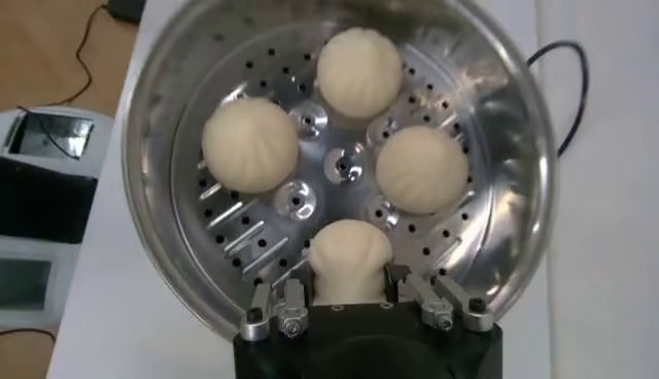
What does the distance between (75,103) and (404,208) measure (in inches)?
54.21

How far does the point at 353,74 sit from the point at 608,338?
437mm

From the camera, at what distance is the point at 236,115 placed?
24.7 cm

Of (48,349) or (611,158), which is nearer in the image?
(611,158)

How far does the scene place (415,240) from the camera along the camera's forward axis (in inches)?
11.31

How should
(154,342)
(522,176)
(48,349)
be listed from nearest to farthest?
1. (522,176)
2. (154,342)
3. (48,349)

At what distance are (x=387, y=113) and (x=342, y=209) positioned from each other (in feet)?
0.302

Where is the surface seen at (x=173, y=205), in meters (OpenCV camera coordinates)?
(-0.123, 0.009, 0.262)

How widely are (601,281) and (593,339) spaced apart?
71 millimetres

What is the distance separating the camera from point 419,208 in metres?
0.266

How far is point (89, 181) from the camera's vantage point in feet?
2.961

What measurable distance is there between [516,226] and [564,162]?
0.951ft

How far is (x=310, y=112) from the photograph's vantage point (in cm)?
29.8

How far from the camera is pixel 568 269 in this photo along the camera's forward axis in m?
0.431

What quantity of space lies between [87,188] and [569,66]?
1.081 m

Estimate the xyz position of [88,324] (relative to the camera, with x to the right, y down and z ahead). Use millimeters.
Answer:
(-275, 147, 379)

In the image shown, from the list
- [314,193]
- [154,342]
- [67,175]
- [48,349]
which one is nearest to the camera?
[314,193]

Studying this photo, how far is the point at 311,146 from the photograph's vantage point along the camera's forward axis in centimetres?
29.2

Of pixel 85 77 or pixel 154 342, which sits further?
pixel 85 77

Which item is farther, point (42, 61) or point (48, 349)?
point (42, 61)

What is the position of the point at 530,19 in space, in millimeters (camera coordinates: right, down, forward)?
(286, -252, 489)

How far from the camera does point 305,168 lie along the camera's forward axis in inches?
11.36

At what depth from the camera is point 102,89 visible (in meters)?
1.220
